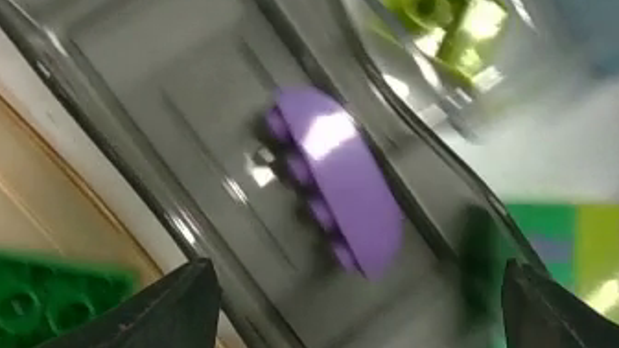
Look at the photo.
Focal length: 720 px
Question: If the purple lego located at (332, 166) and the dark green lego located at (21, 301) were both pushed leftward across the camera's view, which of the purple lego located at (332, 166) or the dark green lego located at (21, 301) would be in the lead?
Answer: the dark green lego

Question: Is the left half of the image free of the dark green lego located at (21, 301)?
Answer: no

